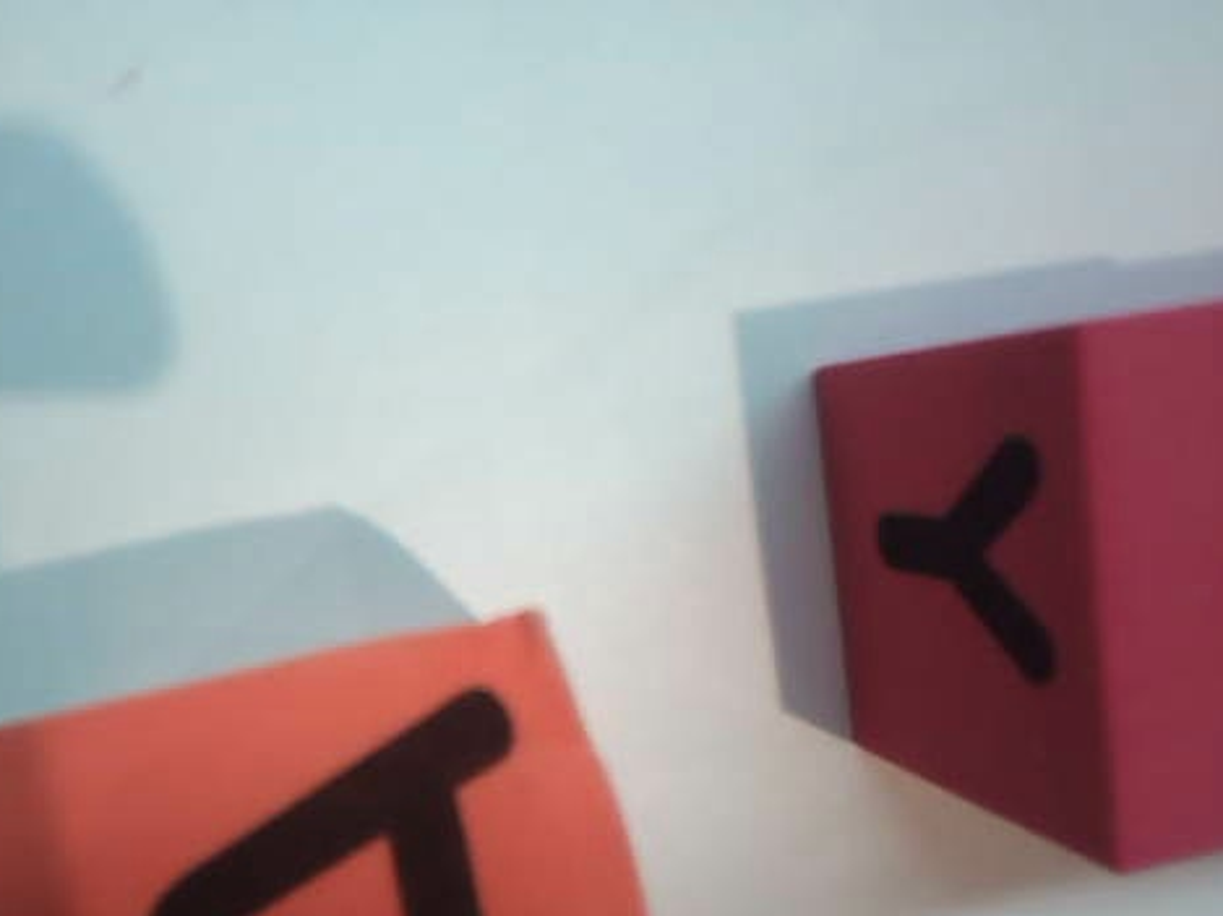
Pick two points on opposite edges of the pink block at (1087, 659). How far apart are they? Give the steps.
Physical span ≈ 4.9 cm
Endpoints: (1051, 329), (1111, 866)
Apparent span = √((1111 − 1051)² + (866 − 329)²) = 540 px
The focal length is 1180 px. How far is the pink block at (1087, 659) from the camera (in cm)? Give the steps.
Depth = focal length × physical span ÷ apparent span = 1180 × 4.9 ÷ 540 = 10.7 cm
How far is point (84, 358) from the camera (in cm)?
13.5
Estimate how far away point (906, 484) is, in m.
0.132
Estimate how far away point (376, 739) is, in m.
0.091
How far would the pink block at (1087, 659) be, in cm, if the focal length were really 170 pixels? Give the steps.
Depth = focal length × physical span ÷ apparent span = 170 × 4.9 ÷ 540 = 1.5 cm
